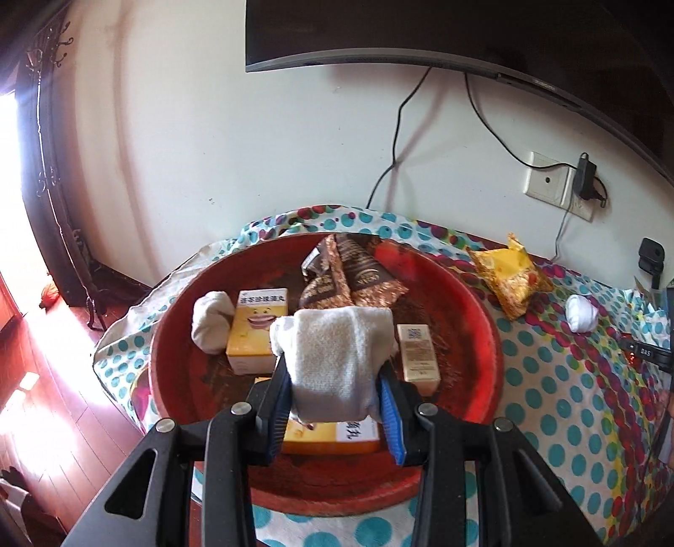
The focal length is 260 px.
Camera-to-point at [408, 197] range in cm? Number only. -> 45.5
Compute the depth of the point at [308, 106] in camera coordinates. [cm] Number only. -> 41.3
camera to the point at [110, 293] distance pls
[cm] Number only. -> 113.4
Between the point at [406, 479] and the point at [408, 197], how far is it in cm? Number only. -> 45.1
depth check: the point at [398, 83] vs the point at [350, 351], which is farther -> point at [398, 83]
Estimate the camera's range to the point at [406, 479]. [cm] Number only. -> 13.9
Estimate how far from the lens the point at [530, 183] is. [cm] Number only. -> 33.4
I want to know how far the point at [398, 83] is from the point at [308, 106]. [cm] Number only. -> 18.1
